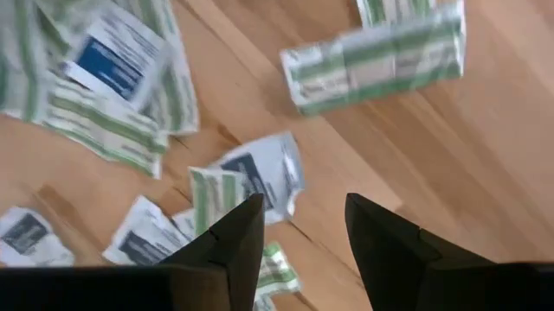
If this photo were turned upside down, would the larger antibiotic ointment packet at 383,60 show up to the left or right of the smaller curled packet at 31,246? left
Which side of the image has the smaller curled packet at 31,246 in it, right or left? left
